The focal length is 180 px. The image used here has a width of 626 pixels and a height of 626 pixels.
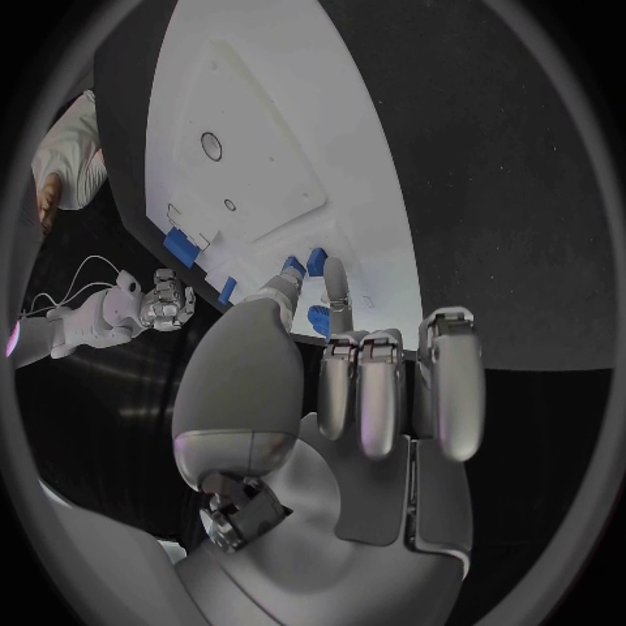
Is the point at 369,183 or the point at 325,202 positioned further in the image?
the point at 325,202

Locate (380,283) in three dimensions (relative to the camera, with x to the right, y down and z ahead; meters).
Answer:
(0.065, -0.026, 0.168)

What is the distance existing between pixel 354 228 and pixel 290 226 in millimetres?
59

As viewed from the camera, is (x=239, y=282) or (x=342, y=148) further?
(x=239, y=282)

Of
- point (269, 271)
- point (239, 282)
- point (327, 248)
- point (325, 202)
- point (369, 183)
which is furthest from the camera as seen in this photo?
point (239, 282)

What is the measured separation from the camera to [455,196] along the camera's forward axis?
0.080 metres

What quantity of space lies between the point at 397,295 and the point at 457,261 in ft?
0.226

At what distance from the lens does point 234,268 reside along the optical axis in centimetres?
24.8

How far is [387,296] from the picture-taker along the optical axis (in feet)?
0.591

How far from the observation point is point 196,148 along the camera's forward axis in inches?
3.94

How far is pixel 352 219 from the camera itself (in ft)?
0.409

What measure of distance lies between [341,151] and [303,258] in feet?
0.305

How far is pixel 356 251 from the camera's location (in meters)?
0.148

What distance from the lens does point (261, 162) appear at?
10.1cm

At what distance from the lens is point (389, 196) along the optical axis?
10.0 centimetres

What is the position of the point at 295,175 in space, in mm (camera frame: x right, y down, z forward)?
(-14, -76, 104)

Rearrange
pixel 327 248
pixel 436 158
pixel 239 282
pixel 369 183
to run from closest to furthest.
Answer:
pixel 436 158 → pixel 369 183 → pixel 327 248 → pixel 239 282

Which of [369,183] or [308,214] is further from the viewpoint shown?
[308,214]

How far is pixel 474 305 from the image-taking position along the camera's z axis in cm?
13.5

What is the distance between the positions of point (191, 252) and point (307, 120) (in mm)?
260

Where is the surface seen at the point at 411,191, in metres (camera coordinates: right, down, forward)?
(0.062, -0.065, 0.093)

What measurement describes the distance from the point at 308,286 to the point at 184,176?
184 millimetres

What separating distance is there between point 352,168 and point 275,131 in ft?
0.169
